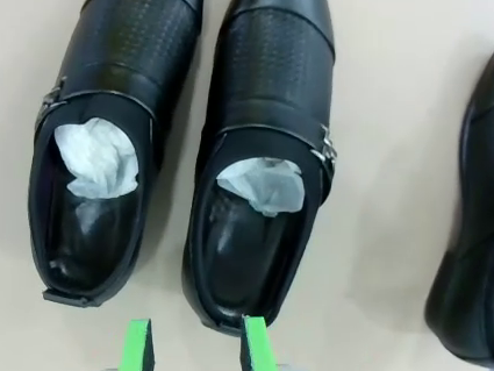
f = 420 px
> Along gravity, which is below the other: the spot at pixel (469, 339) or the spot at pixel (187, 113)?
The spot at pixel (187, 113).
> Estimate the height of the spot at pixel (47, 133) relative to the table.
About 8.5 centimeters.
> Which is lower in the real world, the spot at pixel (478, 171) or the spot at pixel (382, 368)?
The spot at pixel (382, 368).
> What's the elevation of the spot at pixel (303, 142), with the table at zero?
About 9.1 centimeters.
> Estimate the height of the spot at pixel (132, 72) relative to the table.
About 7.8 centimeters.
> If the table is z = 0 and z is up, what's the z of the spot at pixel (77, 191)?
About 6.2 centimeters.
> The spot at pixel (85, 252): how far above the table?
About 7.5 centimeters.
